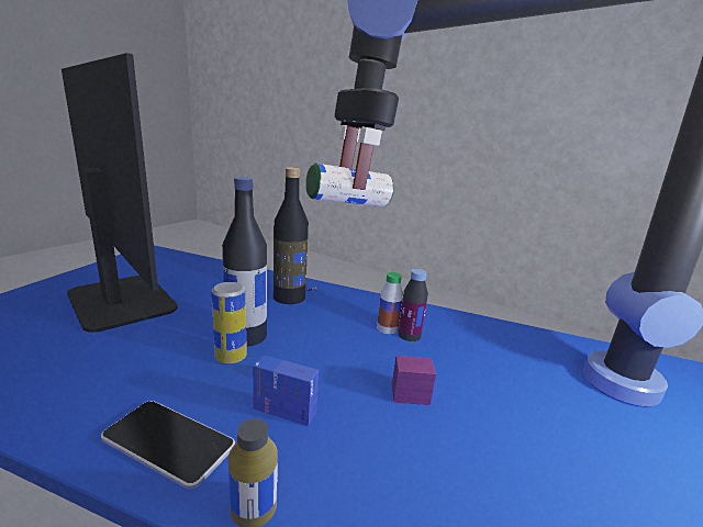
In camera coordinates, the bottle at pixel [390, 304] has a depth of 76 centimetres.
In camera coordinates, the can at pixel [230, 322] has a depth of 61 centimetres.
In camera coordinates, the surface at [305, 406] has a depth of 52 centimetres.
